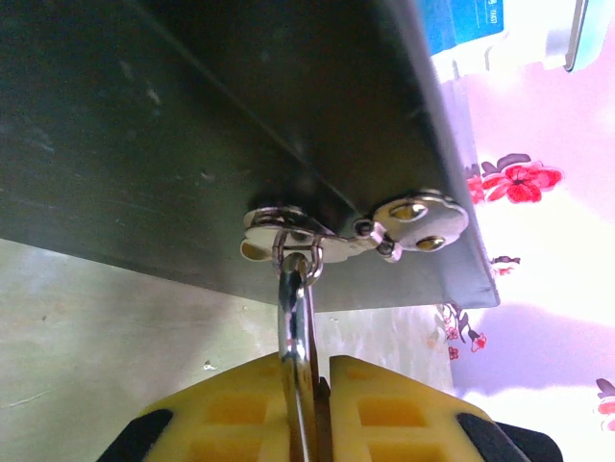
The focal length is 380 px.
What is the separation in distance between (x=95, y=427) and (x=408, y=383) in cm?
7.2

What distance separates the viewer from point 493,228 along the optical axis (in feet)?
2.032

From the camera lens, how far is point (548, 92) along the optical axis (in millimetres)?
605

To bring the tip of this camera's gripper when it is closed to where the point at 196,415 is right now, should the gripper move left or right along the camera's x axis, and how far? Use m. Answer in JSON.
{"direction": "left", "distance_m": 0.020}

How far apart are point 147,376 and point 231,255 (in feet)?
0.153

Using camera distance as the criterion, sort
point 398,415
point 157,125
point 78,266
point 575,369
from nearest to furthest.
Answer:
point 157,125
point 398,415
point 78,266
point 575,369

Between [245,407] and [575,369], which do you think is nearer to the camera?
[245,407]

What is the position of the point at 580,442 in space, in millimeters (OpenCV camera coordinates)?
(392, 303, 538)

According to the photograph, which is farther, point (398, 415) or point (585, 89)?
point (585, 89)

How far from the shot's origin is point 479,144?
643 mm

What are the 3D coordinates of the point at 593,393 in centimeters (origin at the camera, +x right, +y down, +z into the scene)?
(41.0, 23.3, 53.6)

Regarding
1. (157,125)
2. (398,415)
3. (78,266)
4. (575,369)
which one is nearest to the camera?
(157,125)

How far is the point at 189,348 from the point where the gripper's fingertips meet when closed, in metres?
0.043

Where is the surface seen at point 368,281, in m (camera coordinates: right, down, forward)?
(0.018, 0.015, 0.110)

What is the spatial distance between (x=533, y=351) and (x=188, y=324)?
2.028ft

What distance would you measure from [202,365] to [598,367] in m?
0.634

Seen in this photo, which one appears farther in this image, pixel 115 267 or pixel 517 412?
pixel 517 412

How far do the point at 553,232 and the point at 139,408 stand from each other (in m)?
0.645

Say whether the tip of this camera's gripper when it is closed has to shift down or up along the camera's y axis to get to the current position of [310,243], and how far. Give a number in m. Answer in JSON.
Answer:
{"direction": "up", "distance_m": 0.028}

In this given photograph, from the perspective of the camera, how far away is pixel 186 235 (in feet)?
0.232

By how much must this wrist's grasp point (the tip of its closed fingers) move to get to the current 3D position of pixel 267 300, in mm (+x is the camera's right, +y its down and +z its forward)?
(-17, -2, 56)

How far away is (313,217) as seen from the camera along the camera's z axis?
0.205 ft

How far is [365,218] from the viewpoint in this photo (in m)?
0.062

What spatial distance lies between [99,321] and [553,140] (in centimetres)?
69.0

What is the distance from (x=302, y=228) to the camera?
0.061 m

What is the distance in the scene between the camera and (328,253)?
7.0 centimetres

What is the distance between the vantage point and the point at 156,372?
0.338ft
